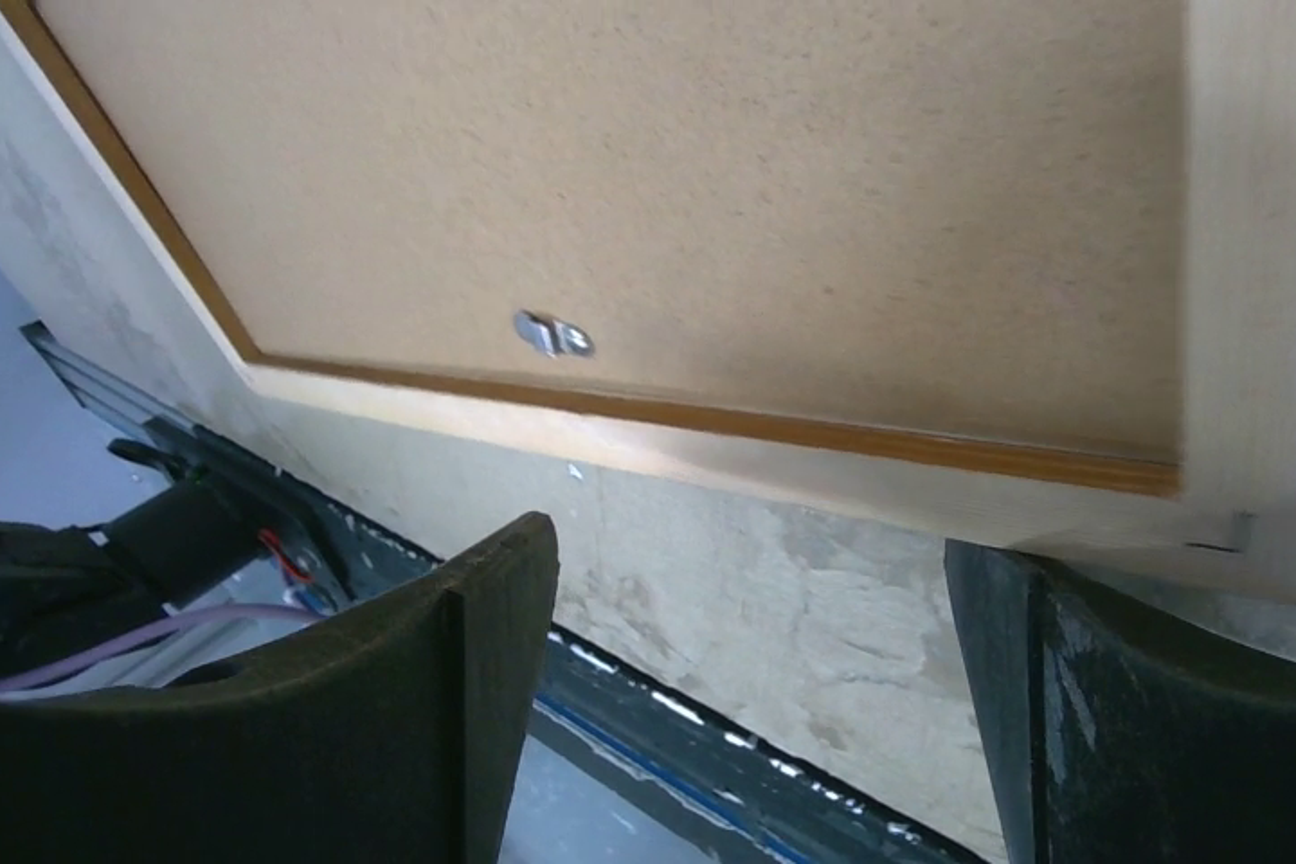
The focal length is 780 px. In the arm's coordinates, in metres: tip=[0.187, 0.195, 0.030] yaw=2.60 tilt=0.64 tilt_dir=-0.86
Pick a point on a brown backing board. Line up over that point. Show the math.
Brown backing board: pixel (1131, 476)
Where the gripper would land: (782, 495)
Gap right in the image ≈ 0.057 m
Gap up in the image ≈ 0.032 m
Image right, in the arm's axes = (cos(yaw), sin(yaw)) = (cos(2.60), sin(2.60)) = (-0.857, 0.516)
Image up, in the arm's axes = (-sin(yaw), cos(yaw)) = (-0.516, -0.857)
Move = gap right * image right + gap up * image up = 0.057 * (-0.857, 0.516) + 0.032 * (-0.516, -0.857) = (-0.065, 0.002) m
Target = tip + move = (0.187, 0.195) + (-0.065, 0.002) = (0.122, 0.197) m
Distance to move = sqrt((-0.065)^2 + 0.002^2) = 0.065 m
Lined up already (within 0.02 m)? 0.065 >= 0.02, so no
